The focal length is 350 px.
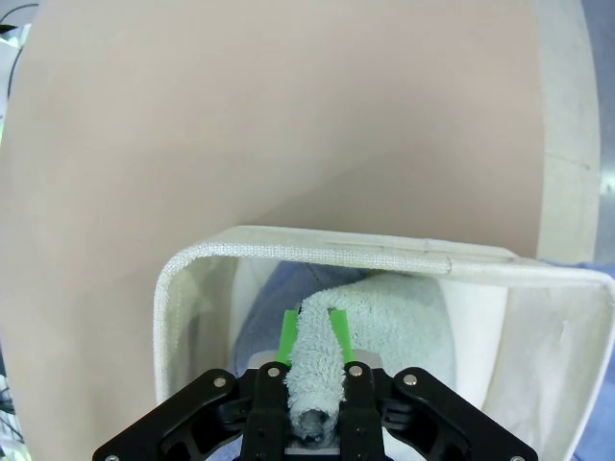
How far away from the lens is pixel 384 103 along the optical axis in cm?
28.2

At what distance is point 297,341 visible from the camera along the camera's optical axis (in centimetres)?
11.8

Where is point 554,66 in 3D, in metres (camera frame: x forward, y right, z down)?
(0.279, 0.271, -0.189)

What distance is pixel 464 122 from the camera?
0.284 metres

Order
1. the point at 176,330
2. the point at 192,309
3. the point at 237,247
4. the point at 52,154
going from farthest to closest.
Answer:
the point at 52,154 > the point at 192,309 > the point at 176,330 > the point at 237,247

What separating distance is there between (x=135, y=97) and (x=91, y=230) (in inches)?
5.20

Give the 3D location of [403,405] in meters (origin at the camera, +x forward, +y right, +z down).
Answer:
(0.093, 0.028, 0.050)

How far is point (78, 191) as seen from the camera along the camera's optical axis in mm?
285

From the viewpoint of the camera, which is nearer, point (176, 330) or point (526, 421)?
point (176, 330)

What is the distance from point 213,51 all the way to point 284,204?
157mm

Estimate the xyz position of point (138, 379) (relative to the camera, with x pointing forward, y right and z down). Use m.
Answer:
(0.300, -0.170, 0.141)

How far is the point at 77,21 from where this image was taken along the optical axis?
27.0 cm

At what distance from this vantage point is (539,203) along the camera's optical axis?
29.0 centimetres

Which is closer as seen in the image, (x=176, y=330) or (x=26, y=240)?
(x=176, y=330)

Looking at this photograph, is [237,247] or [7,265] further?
[7,265]

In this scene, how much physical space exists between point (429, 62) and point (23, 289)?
1.579 feet

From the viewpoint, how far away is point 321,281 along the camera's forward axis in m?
0.260

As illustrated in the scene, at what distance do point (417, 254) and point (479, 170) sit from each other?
0.183 m

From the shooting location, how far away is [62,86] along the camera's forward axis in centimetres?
27.6

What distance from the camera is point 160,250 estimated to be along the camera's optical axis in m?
0.291

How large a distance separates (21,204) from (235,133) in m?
0.255

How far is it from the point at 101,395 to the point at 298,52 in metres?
0.397

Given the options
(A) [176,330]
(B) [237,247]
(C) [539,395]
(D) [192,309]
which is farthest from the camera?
(C) [539,395]
